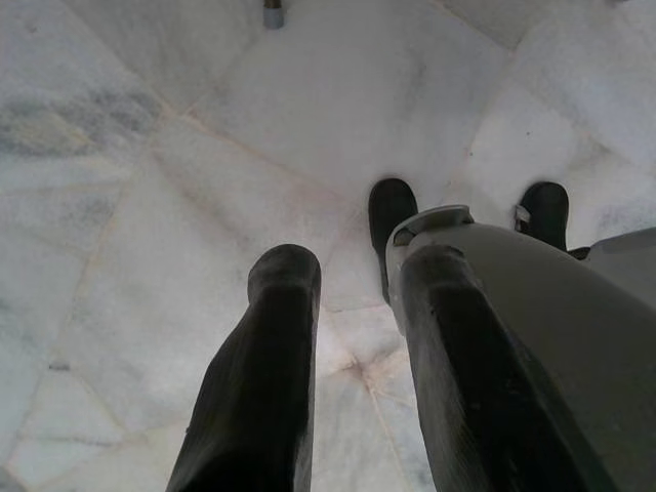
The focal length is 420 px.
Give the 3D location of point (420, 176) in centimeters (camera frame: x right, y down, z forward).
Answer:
(12.2, -9.2, 56.9)

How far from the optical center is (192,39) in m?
0.533

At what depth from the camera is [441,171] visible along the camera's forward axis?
56.8 centimetres

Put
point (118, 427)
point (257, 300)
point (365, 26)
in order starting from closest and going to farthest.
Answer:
point (257, 300)
point (365, 26)
point (118, 427)

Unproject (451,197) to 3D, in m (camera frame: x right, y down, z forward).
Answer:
(0.166, -0.064, 0.575)

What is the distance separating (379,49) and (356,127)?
103 millimetres

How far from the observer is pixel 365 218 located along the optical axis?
0.581m

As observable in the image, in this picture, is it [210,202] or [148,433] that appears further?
[148,433]

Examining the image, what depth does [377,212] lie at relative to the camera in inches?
22.07

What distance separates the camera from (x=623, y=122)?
1.850 ft

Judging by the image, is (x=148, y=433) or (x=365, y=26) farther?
(x=148, y=433)

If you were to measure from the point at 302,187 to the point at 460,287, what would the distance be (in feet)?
1.660

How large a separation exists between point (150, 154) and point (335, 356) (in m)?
0.386

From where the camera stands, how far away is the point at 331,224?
0.582 meters

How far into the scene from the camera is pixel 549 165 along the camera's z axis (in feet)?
1.868

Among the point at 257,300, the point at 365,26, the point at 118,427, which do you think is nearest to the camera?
the point at 257,300

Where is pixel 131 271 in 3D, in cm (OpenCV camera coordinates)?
(-28.5, 3.9, 59.3)

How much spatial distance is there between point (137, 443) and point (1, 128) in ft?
1.618

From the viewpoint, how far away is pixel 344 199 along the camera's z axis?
57.5 centimetres

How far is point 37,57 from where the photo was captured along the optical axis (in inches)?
20.98

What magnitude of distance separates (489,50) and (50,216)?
0.640 m
